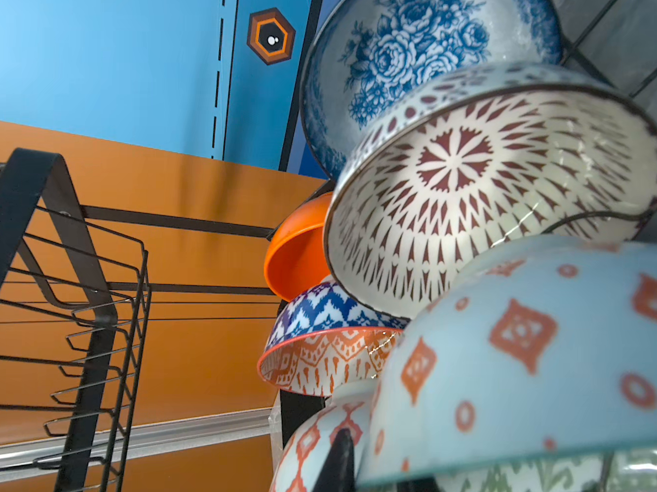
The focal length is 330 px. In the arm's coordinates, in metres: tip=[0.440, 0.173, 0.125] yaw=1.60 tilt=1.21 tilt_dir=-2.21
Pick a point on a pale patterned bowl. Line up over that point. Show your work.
Pale patterned bowl: pixel (630, 346)
Where the gripper would land: (607, 396)
Error right in the picture ≈ 0.063 m
Error up in the picture ≈ 0.029 m
Picture right, in the arm's axes = (cos(yaw), sin(yaw)) = (cos(1.60), sin(1.60)) = (-0.029, 1.000)
Picture up, in the arm's axes = (-sin(yaw), cos(yaw)) = (-1.000, -0.029)
Move = error right × picture right + error up × picture up = 0.063 × (-0.029, 1.000) + 0.029 × (-1.000, -0.029) = (-0.031, 0.062) m
Target = tip + move = (0.440, 0.173) + (-0.031, 0.062) = (0.409, 0.235) m
Length of the move = √((-0.031)² + 0.062²) = 0.069 m
Lined up before the move (within 0.02 m)? 0.069 ≥ 0.02, so no
